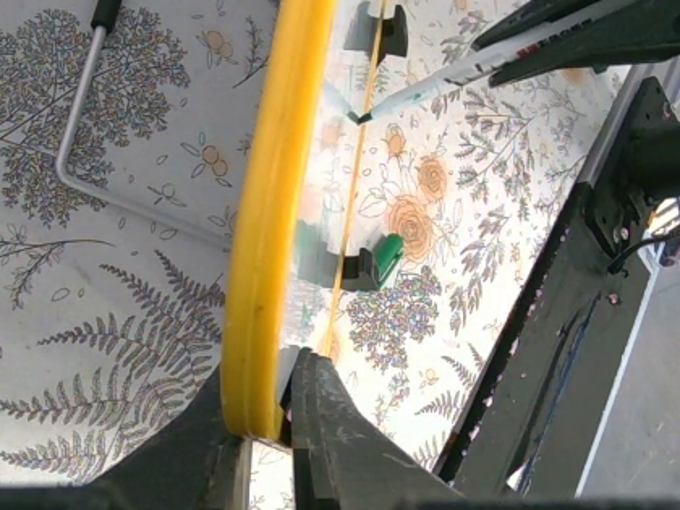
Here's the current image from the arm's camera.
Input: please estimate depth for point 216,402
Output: About 107 mm.
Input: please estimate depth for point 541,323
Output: About 522 mm.
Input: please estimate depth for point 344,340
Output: About 390 mm.
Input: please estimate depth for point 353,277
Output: About 359 mm.
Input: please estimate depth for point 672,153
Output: About 600 mm.
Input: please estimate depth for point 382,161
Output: About 431 mm.
